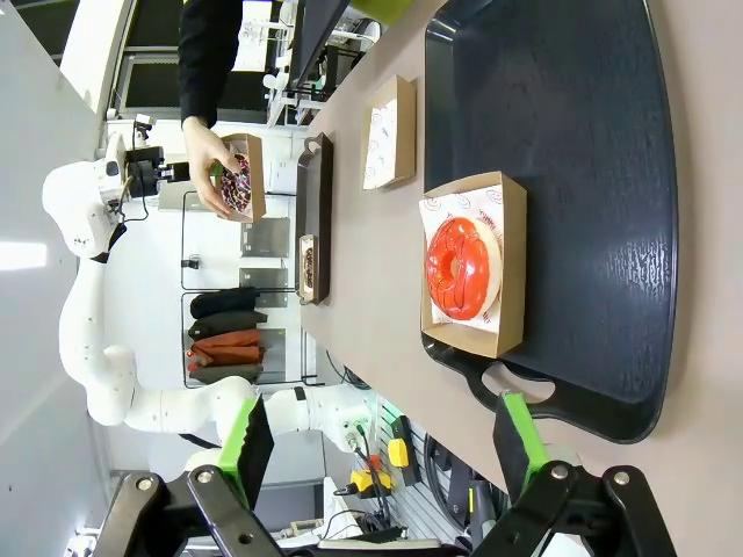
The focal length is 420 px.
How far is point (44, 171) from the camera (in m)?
2.474
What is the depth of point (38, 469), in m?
2.229
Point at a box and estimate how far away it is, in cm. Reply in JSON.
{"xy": [398, 89], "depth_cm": 50.9}
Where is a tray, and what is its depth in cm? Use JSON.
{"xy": [546, 92], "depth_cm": 29.4}
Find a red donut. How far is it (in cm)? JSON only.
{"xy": [462, 260], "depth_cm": 36.3}
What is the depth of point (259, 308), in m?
4.331
